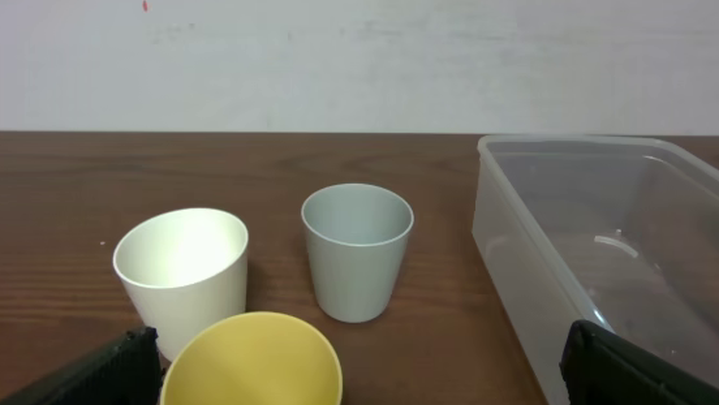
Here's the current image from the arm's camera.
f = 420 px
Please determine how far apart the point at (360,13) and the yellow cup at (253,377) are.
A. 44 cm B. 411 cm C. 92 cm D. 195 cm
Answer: A.
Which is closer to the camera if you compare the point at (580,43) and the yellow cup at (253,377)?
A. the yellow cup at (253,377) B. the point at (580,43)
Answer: A.
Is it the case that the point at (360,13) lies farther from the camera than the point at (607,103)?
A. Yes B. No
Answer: B.
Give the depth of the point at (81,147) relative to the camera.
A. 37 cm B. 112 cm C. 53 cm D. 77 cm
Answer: C.
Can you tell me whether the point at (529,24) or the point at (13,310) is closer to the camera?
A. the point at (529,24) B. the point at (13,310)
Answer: B.
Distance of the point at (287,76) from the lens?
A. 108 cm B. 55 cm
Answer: B.
